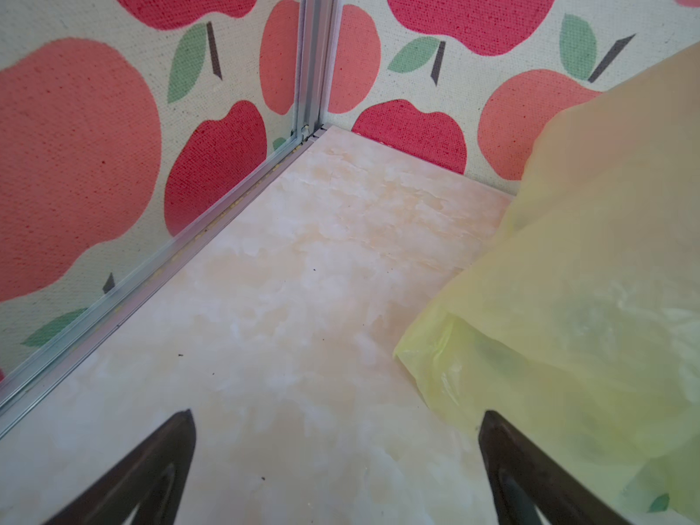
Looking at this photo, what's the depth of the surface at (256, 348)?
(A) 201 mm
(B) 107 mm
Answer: A
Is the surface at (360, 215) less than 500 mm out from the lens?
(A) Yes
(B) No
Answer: A
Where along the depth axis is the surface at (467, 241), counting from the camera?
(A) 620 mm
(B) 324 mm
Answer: B
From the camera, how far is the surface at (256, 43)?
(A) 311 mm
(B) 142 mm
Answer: A
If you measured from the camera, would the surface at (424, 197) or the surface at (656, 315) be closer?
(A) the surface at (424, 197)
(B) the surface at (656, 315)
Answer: B
